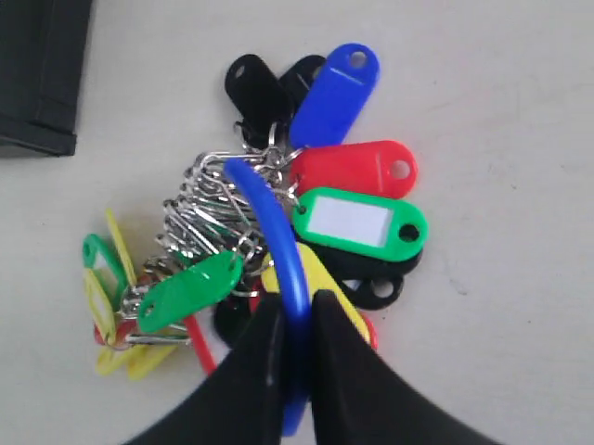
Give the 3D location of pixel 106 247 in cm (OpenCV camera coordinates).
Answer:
(-9.0, 2.1, 21.8)

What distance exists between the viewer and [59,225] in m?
0.25

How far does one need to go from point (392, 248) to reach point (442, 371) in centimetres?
4.1

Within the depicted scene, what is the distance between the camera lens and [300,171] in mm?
179

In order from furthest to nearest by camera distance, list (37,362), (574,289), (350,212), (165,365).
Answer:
(37,362) > (165,365) > (350,212) > (574,289)

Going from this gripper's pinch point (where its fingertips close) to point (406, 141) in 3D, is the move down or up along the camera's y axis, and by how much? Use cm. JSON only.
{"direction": "up", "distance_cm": 5.4}

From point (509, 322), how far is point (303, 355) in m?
0.08

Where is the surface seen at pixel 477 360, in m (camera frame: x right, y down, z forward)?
(0.056, 0.048, 0.141)

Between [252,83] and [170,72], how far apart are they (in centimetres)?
5.3

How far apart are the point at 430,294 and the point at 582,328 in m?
0.04

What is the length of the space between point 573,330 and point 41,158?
0.879ft

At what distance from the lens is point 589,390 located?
0.13 meters

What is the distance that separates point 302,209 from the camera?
0.573 ft

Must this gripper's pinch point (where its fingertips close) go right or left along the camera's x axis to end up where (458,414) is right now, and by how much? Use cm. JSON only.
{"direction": "right", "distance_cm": 5.1}

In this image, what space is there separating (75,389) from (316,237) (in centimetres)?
14.4

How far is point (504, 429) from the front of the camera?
0.443 feet

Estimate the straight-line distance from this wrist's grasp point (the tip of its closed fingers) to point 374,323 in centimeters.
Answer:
4.8

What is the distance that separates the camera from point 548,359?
0.437 feet

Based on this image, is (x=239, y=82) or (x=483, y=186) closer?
(x=483, y=186)

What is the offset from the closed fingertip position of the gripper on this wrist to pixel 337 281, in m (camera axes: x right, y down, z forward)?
(0.015, -0.004, 0.044)

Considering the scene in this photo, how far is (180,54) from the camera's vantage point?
0.737 ft

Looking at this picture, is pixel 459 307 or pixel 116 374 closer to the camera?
pixel 459 307

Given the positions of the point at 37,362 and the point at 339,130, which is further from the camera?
the point at 37,362

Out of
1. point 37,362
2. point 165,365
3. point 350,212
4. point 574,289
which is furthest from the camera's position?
point 37,362

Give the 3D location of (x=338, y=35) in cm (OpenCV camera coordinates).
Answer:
(1.7, -6.8, 18.4)

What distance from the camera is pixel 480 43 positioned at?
0.16 m

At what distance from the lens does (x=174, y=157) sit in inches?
8.46
